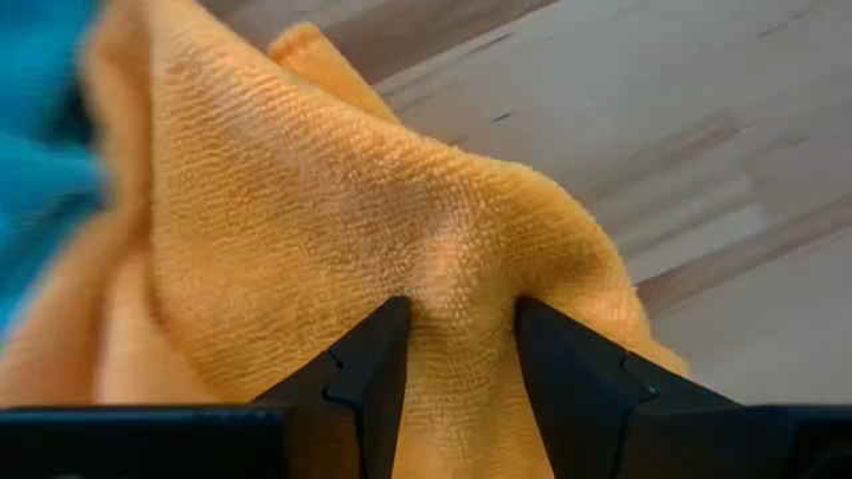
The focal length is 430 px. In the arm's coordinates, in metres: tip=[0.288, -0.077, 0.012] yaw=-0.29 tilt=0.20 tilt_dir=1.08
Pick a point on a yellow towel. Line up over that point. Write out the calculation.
Yellow towel: pixel (294, 212)
Spot straight below the gripper: (468, 318)
Offset right in the image ≈ -0.042 m
Offset up in the image ≈ 0.027 m
Image right, in the arm's axes = (cos(yaw), sin(yaw)) = (cos(-0.29), sin(-0.29)) = (0.958, -0.286)
Image up, in the arm's axes = (-sin(yaw), cos(yaw)) = (0.286, 0.958)
Move = offset right × image right + offset up × image up = -0.042 × (0.958, -0.286) + 0.027 × (0.286, 0.958) = (-0.033, 0.038) m
Goal = tip + move = (0.288, -0.077) + (-0.033, 0.038) = (0.255, -0.039) m
Distance to move = √((-0.033)² + 0.038²) = 0.050 m
Lined up already (within 0.02 m)? 0.050 ≥ 0.02, so no
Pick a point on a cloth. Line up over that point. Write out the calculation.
Cloth: pixel (48, 174)
Spot straight below the gripper: (468, 318)
Offset right in the image ≈ -0.097 m
Offset up in the image ≈ 0.037 m
Image right, in the arm's axes = (cos(yaw), sin(yaw)) = (cos(-0.29), sin(-0.29)) = (0.958, -0.286)
Image up, in the arm's axes = (-sin(yaw), cos(yaw)) = (0.286, 0.958)
Move = offset right × image right + offset up × image up = -0.097 × (0.958, -0.286) + 0.037 × (0.286, 0.958) = (-0.082, 0.063) m
Goal = tip + move = (0.288, -0.077) + (-0.082, 0.063) = (0.206, -0.014) m
Distance to move = √((-0.082)² + 0.063²) = 0.103 m
Lined up already (within 0.02 m)? 0.103 ≥ 0.02, so no
